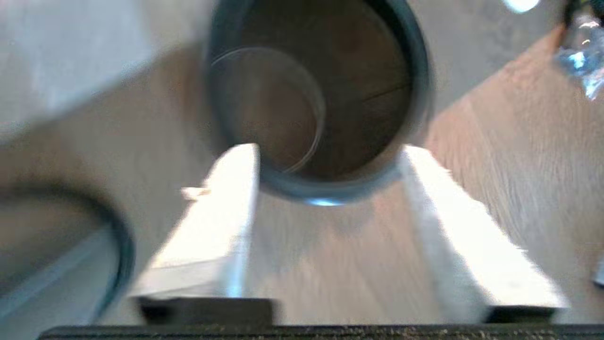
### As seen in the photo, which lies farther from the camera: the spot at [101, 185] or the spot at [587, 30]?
The spot at [587, 30]

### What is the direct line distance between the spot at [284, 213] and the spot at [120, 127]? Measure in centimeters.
Around 31.8 centimetres

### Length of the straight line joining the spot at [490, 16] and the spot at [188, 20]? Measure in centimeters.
Around 62.5 centimetres

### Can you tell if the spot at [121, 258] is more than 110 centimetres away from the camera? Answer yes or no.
No

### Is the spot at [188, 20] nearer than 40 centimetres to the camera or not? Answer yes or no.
No

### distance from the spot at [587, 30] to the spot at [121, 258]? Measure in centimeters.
Around 107.9 centimetres

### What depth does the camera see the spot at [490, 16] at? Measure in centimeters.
Around 65.4 centimetres

